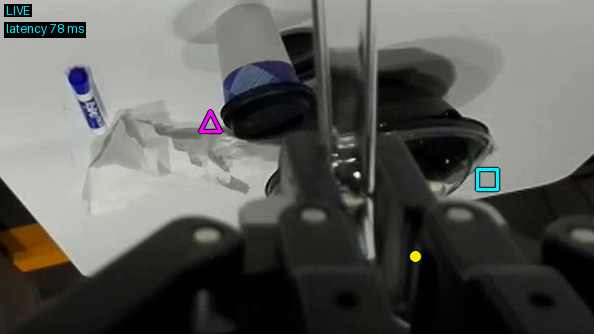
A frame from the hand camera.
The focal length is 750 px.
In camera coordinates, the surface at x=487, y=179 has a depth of 55 inches.
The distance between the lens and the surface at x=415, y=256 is 5 inches.
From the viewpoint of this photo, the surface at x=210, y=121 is 34 inches away.
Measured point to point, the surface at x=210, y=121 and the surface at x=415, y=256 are 29 inches apart.
